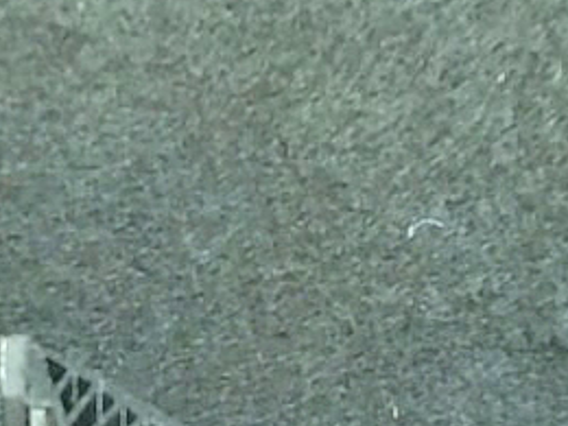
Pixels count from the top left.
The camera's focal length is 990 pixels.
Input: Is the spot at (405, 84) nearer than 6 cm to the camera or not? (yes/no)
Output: no
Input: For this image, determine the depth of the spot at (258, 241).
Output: around 13.8 cm
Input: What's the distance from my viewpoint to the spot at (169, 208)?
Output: around 13.6 cm
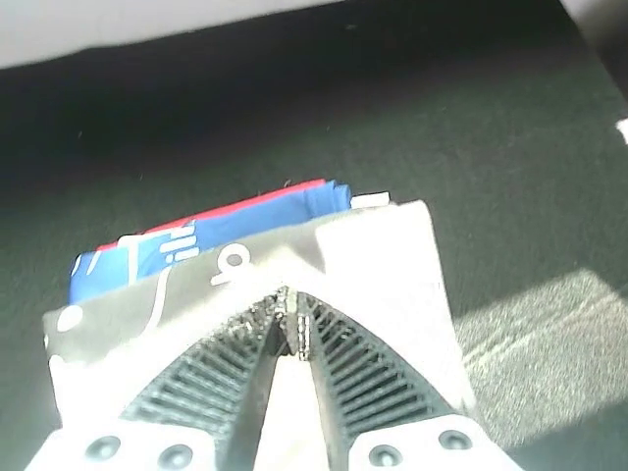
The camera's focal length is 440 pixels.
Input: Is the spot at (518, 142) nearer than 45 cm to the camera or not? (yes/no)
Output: yes
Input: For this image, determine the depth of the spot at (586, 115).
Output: around 36.9 cm
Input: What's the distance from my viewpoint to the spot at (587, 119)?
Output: around 36.8 cm
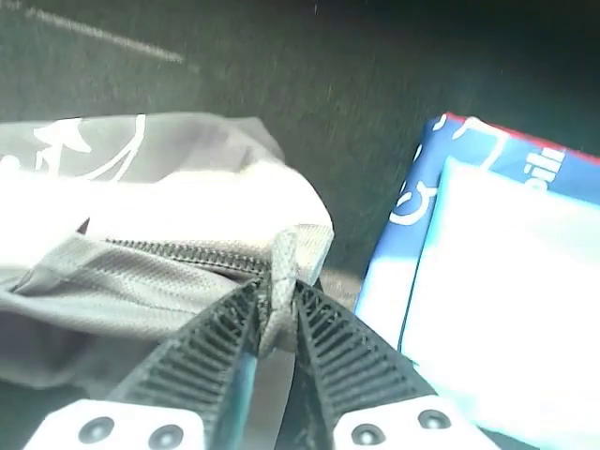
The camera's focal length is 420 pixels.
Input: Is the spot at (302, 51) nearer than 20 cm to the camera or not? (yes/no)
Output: no
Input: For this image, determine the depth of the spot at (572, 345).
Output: around 22.3 cm
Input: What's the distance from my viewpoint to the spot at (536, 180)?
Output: around 24.6 cm
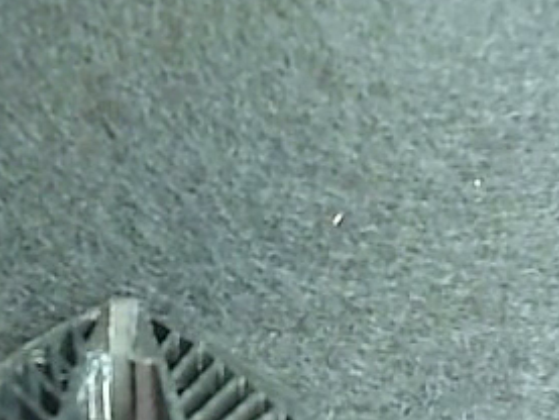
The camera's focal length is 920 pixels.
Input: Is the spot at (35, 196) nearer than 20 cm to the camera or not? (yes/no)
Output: yes
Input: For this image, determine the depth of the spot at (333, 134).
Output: around 12.0 cm
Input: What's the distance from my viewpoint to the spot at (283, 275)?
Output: around 12.4 cm
